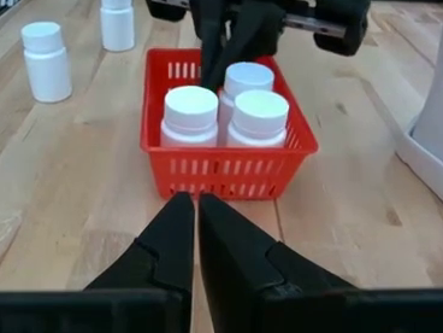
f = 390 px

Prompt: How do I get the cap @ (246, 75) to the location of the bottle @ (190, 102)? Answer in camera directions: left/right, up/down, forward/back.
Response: Left: 43 mm, then down: 23 mm, then back: 28 mm.

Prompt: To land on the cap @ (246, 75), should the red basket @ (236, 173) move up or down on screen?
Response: Up.

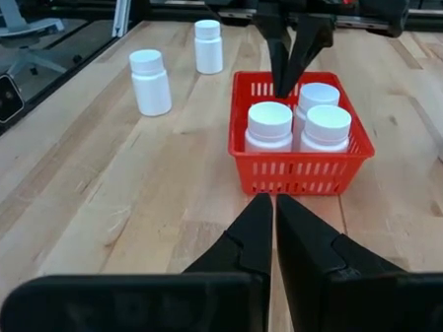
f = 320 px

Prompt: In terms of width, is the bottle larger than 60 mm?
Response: No.

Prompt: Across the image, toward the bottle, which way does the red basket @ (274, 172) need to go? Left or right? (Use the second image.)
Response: Left.

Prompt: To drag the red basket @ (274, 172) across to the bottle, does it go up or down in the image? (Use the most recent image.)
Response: Up.

